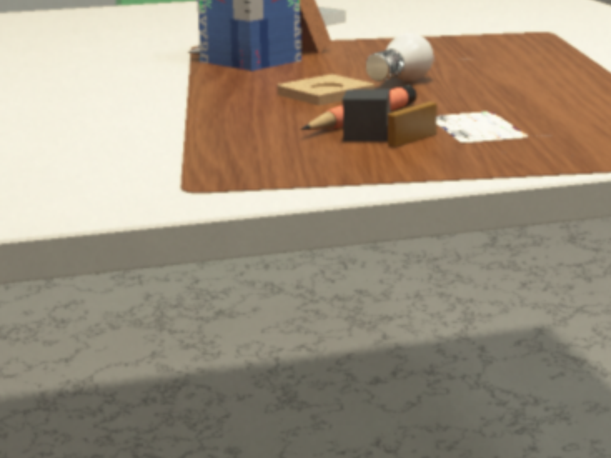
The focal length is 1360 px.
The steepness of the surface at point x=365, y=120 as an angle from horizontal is 90 deg.
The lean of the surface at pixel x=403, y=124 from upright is 0 deg.
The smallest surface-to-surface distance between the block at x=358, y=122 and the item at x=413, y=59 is 139 millimetres.
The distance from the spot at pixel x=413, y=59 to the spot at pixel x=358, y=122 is 206 millimetres.
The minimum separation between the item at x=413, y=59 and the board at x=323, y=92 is 7 millimetres.
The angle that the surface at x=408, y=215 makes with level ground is 90 deg.
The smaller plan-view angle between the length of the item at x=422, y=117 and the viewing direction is 44 deg.
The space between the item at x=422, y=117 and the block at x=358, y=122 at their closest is 8 millimetres.
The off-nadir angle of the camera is 72 deg.
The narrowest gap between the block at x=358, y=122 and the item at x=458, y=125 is 41 millimetres.
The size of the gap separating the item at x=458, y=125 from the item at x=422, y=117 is 10 millimetres.
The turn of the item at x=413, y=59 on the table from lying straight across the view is 53 deg.
